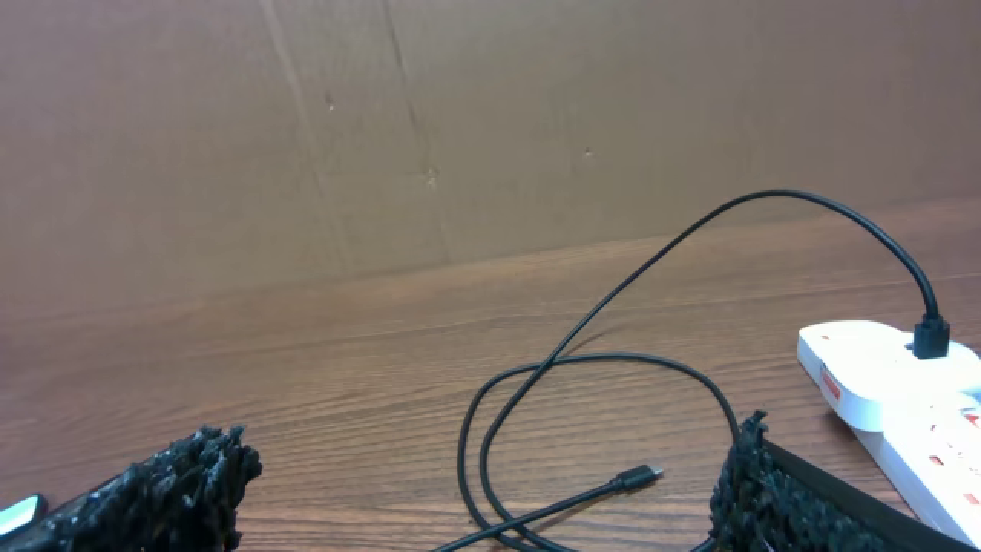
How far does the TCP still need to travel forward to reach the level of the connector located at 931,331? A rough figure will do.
15 centimetres
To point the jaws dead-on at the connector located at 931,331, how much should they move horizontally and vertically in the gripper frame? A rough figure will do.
23 centimetres to the right / 6 centimetres down
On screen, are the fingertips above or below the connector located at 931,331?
below
